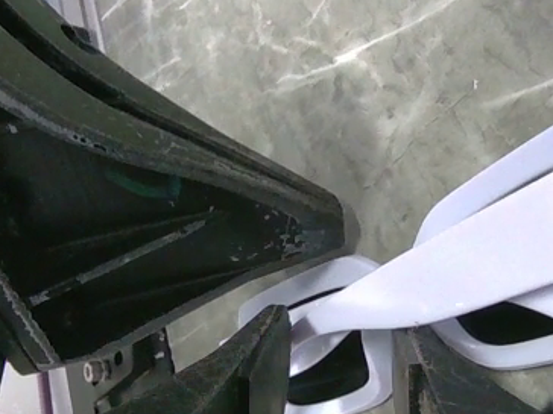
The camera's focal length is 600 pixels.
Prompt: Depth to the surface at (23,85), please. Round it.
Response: about 0.11 m

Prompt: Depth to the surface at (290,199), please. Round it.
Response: about 0.15 m

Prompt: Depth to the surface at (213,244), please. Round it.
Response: about 0.16 m

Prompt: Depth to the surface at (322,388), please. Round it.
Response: about 0.18 m

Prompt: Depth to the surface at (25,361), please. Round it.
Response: about 0.15 m

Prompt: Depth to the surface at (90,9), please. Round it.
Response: about 0.36 m

